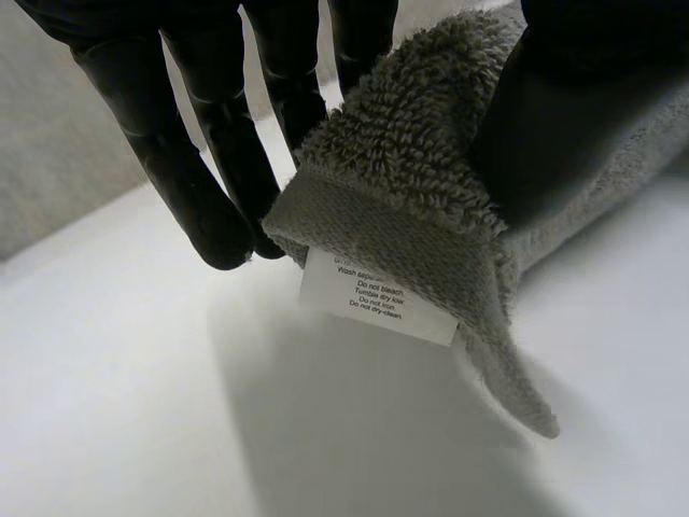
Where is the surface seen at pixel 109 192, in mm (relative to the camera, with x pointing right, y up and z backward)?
(-339, 100, -602)

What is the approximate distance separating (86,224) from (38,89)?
0.574 ft

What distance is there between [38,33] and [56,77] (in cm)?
4.8

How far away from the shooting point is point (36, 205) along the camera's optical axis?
0.573 meters

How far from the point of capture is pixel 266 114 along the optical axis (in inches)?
25.47

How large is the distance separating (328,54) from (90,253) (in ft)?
1.498

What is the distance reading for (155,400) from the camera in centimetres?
21.8

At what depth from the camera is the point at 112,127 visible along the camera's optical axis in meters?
0.574

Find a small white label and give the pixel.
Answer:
(377, 296)

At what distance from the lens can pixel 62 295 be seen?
35.0 centimetres

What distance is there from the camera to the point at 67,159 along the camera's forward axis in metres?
0.568

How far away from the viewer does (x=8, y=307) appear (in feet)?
1.218

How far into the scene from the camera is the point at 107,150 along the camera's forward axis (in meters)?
0.582

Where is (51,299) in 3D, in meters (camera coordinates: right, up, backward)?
(-0.248, -0.032, -0.353)
